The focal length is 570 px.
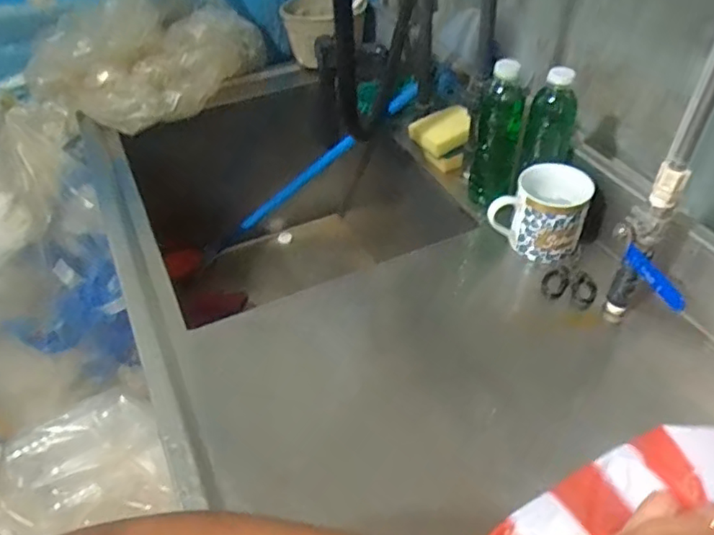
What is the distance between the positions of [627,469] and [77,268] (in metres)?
1.144

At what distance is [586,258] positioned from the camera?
0.770 m

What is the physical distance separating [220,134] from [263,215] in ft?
0.668

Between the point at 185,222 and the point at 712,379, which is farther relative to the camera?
the point at 185,222

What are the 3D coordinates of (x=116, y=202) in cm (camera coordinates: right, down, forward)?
(-39.7, -10.7, 94.8)

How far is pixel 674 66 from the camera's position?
0.764 m

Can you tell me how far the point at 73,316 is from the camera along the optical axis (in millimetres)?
1239

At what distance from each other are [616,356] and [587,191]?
20.7cm

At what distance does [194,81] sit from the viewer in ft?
3.342

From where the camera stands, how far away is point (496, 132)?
2.489ft

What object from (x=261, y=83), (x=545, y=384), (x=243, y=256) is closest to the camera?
(x=545, y=384)

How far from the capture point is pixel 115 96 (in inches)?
38.59

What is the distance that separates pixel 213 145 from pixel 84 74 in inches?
10.02

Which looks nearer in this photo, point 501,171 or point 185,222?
point 501,171

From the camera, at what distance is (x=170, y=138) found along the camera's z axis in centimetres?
106.2

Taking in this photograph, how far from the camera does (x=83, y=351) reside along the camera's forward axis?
4.284 feet

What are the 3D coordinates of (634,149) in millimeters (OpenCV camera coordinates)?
(407, -173, 840)

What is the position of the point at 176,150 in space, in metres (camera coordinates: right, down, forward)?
(-0.342, -0.221, 1.085)

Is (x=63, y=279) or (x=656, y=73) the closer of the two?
(x=656, y=73)

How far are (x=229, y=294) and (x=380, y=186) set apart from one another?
1.426 feet

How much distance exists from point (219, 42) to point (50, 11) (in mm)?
418

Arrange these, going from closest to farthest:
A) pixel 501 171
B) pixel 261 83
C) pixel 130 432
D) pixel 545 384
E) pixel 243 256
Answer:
pixel 545 384, pixel 501 171, pixel 130 432, pixel 261 83, pixel 243 256

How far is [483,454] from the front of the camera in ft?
2.353
